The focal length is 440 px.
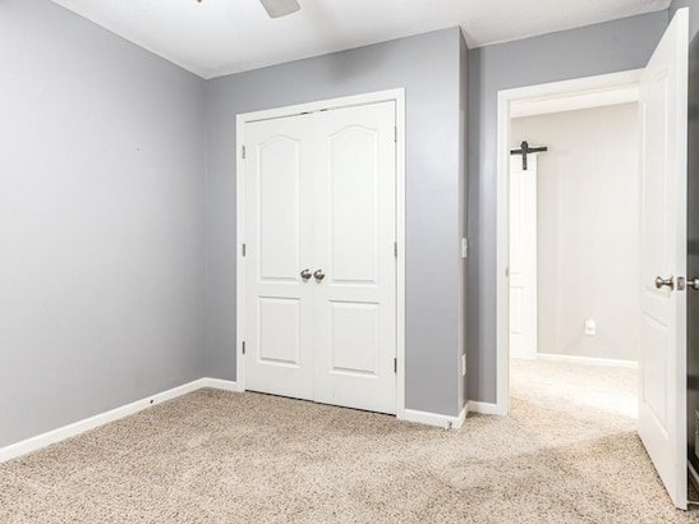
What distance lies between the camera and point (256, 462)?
217 cm

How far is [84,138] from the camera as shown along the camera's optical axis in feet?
8.48

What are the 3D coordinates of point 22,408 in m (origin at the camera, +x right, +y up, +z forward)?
(-1.67, -0.75, 2.30)

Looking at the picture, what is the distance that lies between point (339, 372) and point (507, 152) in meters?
1.81

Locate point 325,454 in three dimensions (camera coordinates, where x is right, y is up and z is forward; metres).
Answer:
(-0.12, -0.98, 2.24)

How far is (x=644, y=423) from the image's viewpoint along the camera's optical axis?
86.6 inches

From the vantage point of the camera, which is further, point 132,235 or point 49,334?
point 132,235

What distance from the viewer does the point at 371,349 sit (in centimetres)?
286

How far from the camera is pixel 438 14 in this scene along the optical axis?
8.06 ft

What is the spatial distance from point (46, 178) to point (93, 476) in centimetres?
154

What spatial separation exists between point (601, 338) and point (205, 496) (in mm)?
3664

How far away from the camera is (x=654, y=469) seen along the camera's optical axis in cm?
199

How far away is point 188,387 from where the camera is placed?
332cm

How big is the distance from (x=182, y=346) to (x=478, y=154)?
2.51 metres

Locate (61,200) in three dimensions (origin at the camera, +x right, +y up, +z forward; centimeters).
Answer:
(-158, 34, 247)

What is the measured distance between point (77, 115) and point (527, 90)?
2.67 m

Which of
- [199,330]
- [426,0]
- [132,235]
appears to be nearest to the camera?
[426,0]

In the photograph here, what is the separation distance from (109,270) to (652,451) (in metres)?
3.13

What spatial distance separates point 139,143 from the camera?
115 inches

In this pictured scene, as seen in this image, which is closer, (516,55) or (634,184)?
(516,55)

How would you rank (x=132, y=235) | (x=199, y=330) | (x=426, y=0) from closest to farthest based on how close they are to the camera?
(x=426, y=0) < (x=132, y=235) < (x=199, y=330)

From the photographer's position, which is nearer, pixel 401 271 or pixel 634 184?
pixel 401 271

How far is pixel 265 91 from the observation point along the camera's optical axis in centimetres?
320
